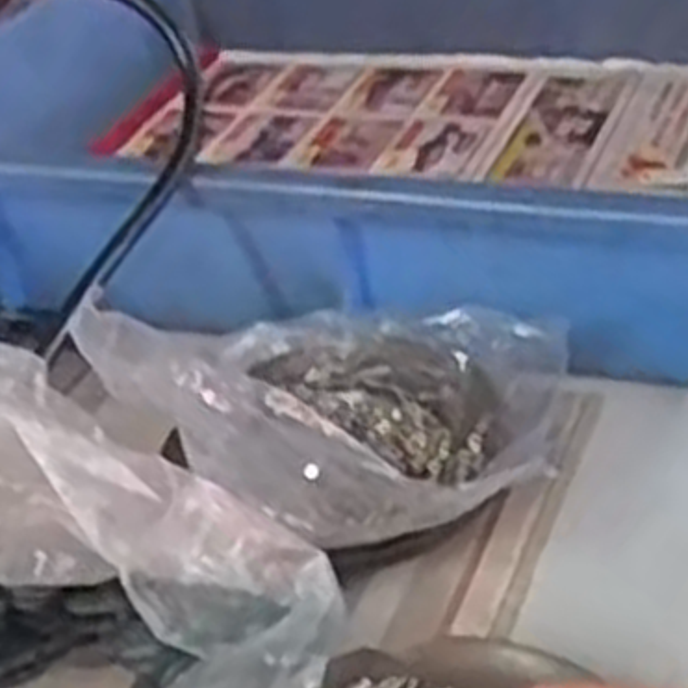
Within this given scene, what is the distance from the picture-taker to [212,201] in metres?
0.52

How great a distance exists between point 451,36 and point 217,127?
132 millimetres

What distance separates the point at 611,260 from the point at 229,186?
0.13 meters

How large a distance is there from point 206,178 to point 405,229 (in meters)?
0.07

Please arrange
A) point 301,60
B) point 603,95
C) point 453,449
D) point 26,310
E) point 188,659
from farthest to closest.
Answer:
point 301,60
point 603,95
point 26,310
point 453,449
point 188,659

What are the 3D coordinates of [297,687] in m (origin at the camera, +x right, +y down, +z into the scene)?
(-0.012, 0.089, 0.376)

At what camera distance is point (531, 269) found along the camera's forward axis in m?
0.49

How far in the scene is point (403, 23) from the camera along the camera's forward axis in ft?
2.54

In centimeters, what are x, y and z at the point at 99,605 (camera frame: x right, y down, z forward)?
(-7.1, 7.6, 42.7)

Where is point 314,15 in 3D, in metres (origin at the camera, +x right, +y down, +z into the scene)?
(-0.015, -0.171, 0.786)

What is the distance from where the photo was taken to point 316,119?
72.9 centimetres

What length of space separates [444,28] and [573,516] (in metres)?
0.38

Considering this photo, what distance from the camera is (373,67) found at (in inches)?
30.15

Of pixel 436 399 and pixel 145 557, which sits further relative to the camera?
pixel 436 399

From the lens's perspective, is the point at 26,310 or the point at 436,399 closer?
the point at 436,399

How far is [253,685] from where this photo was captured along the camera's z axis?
378 mm

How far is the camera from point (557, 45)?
75.1 cm

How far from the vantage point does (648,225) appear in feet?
1.49

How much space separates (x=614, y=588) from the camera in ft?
1.40

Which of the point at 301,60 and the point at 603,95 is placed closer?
the point at 603,95

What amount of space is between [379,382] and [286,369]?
3.4 centimetres

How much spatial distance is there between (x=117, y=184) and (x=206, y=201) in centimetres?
3.5

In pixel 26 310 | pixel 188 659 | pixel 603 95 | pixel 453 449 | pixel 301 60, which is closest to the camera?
pixel 188 659
